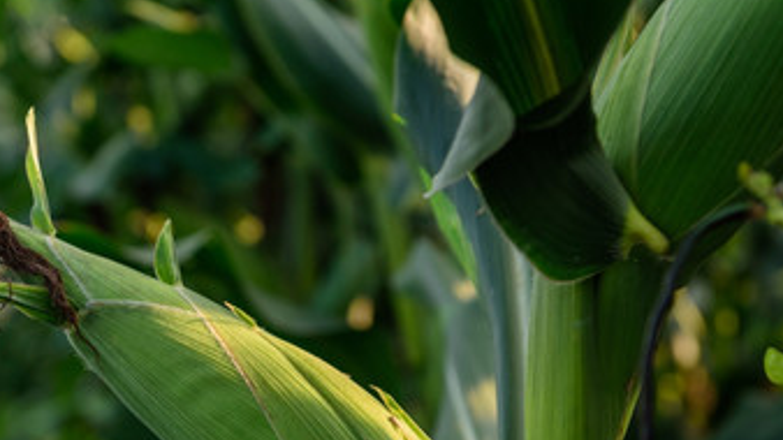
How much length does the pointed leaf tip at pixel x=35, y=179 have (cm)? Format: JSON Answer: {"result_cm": 4.1}
